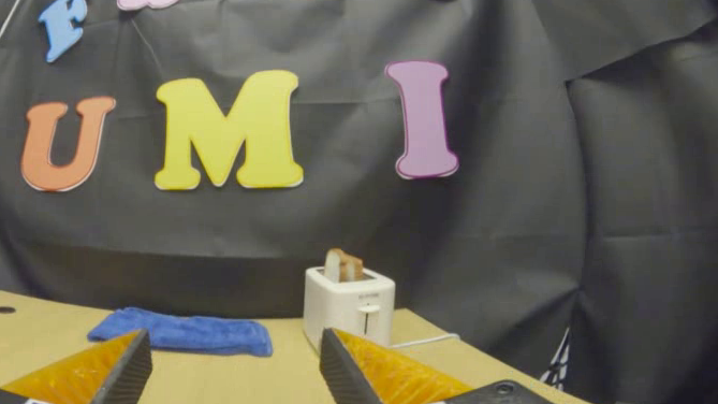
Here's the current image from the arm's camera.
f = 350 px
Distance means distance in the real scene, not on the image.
pixel (470,55) ↔ pixel (213,214) distance	0.784 m
pixel (416,77) camera distance	0.747 m
pixel (22,257) distance from lens	0.581 m
